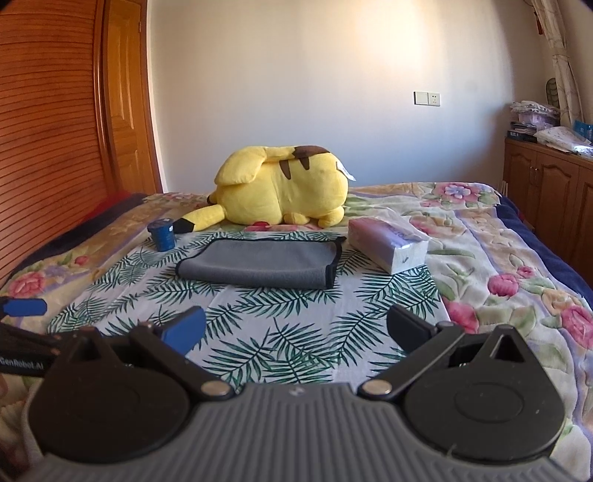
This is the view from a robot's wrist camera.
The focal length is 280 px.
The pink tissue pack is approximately 0.10 m in width.
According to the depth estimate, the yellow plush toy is 0.72 m from the camera.
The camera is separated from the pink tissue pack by 0.46 m.
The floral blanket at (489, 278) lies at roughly 0.44 m from the camera.
